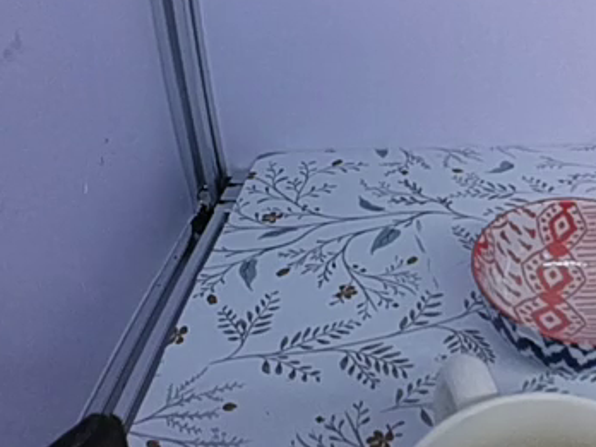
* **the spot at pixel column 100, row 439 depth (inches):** 3.7
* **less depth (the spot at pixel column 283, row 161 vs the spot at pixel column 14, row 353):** spot at pixel column 14, row 353
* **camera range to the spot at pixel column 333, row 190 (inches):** 18.2
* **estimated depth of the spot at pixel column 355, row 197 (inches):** 17.6
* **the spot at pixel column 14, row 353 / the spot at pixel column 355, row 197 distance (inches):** 10.7
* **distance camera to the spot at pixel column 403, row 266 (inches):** 14.6
